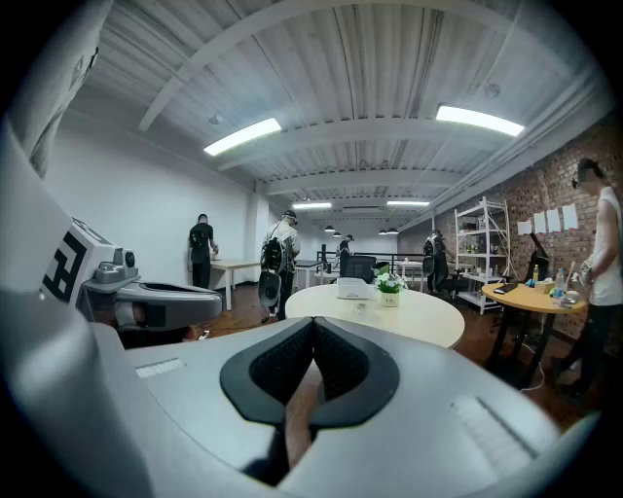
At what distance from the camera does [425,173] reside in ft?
8.918

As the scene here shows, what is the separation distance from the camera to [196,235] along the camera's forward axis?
6.556 feet

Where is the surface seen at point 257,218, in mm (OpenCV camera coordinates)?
(-1551, -808, 3896)

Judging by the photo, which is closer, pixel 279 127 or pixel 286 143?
pixel 279 127

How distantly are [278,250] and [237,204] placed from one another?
2.617 metres

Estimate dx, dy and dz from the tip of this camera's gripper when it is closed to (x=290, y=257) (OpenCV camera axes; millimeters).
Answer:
(-284, 75, 1761)

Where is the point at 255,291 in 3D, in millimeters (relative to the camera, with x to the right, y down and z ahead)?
(-1407, 1075, 3366)

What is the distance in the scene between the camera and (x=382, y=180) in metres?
3.099

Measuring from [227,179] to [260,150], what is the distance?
135.7 cm

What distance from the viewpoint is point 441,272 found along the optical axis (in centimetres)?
223.0

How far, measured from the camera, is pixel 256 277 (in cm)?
399.1

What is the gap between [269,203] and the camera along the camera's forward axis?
4.528 metres

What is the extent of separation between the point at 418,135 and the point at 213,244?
366.2 cm

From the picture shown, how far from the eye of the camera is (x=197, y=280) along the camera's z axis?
6.846ft

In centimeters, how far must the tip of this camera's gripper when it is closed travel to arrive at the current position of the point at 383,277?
74.6

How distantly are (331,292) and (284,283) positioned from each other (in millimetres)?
1028

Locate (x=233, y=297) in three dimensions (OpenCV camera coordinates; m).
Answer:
(-1.712, 1.067, 2.825)

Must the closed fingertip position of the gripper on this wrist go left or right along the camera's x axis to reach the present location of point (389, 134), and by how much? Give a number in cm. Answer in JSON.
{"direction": "right", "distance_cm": 107.1}

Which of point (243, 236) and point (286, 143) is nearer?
point (286, 143)

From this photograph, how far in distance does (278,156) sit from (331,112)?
1.547 m

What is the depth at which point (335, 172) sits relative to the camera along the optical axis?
11.316ft

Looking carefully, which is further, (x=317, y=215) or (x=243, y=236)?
(x=317, y=215)

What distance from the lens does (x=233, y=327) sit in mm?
1698

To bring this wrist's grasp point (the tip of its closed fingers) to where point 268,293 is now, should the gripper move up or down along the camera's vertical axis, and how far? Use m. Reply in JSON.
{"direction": "down", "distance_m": 0.535}

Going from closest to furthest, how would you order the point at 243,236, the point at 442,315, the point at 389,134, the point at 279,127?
the point at 442,315
the point at 279,127
the point at 389,134
the point at 243,236

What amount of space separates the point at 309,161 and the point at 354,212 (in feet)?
9.597

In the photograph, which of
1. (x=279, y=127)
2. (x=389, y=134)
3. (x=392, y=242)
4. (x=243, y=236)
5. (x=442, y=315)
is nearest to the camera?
(x=442, y=315)
